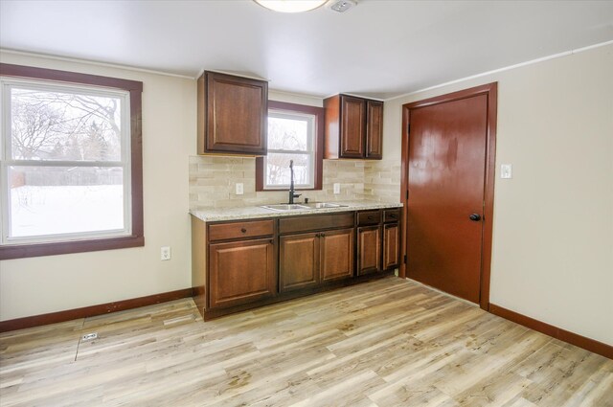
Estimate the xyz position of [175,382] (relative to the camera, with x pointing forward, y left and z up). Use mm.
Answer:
(2006, 787, -1078)

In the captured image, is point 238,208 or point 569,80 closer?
point 569,80

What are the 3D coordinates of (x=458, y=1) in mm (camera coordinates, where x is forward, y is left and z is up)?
(1793, -817, 1087)

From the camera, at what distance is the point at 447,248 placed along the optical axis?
3.44 metres

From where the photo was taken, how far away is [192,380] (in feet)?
6.64

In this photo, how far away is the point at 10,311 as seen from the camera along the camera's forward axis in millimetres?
2602

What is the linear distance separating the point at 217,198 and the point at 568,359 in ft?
10.2

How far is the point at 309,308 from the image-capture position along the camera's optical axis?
3.08 m

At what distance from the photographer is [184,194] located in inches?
127

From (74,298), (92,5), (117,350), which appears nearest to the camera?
(92,5)

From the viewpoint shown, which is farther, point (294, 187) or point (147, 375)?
point (294, 187)

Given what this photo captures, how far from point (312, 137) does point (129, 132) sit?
1.97 m

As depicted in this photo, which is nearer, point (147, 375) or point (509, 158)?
point (147, 375)

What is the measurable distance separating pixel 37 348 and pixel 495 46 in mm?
3920

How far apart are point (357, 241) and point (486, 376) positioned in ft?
5.78

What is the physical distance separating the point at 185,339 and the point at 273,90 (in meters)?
2.57

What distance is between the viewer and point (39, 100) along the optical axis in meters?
2.65

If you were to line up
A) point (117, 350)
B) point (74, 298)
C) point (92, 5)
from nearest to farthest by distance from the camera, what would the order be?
point (92, 5)
point (117, 350)
point (74, 298)

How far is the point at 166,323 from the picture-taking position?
109 inches

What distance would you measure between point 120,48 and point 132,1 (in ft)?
2.60

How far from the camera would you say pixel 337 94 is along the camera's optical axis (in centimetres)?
378

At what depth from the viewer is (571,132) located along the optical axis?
2471 mm

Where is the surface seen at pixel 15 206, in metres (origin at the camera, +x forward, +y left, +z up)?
(2.61, 2.28, -0.02)
